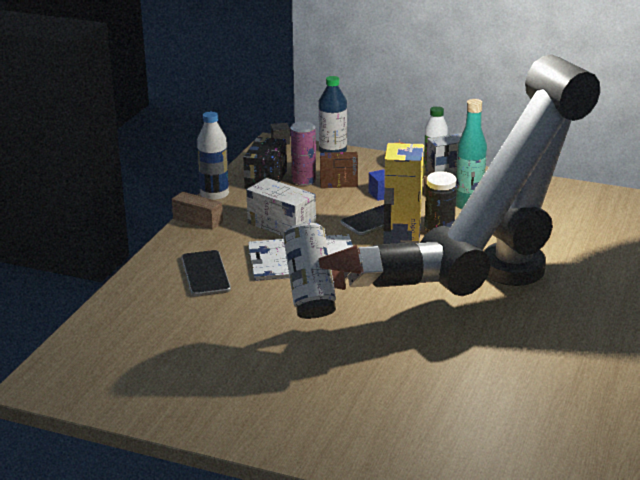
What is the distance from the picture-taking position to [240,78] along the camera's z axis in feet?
17.592

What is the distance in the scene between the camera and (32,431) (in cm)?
317.8

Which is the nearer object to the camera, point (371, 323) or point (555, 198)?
point (371, 323)

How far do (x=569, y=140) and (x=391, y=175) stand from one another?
0.710 metres

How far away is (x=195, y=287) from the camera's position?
225.8cm

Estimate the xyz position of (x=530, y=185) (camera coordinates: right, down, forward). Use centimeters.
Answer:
(38.1, -9.9, 220.6)

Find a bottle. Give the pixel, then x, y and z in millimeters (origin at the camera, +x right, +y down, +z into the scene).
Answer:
(212, 159), at (-225, -168, 2546)

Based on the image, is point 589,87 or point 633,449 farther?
point 589,87

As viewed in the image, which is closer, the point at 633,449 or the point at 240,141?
the point at 633,449

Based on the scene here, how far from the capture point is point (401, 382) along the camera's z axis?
2003 millimetres

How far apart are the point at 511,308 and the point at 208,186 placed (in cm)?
73.3

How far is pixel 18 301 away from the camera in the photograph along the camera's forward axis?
12.284 feet

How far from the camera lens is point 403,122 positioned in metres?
3.006

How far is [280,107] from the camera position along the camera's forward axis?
5.070 metres

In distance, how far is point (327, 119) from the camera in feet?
8.976

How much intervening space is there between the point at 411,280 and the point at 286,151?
679mm

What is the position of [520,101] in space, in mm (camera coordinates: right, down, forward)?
(472, -326, 2868)

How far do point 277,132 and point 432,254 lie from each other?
2.657 ft
